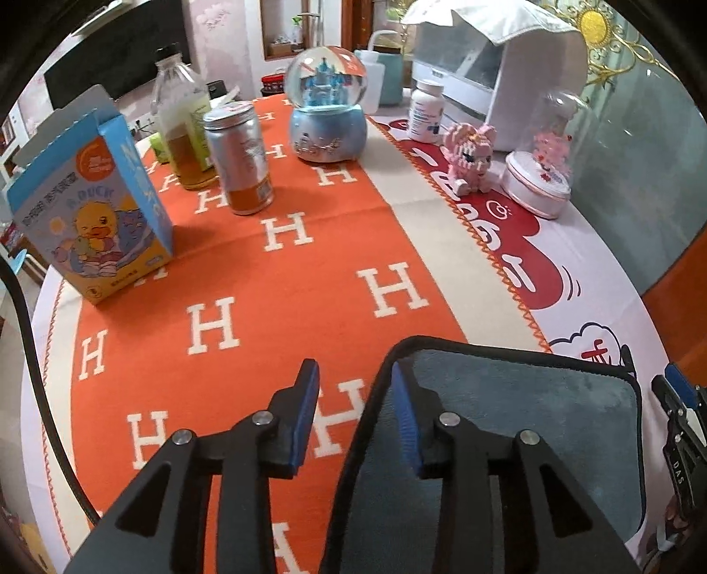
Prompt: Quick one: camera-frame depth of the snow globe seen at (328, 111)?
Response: 25.9 cm

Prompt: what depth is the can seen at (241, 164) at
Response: 21.5 cm

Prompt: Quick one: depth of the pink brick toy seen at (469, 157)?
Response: 25.8 cm

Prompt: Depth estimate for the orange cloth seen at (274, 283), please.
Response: 21.8 cm

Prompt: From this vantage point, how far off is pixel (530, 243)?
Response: 25.8 cm

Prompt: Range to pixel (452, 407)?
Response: 15.8 cm

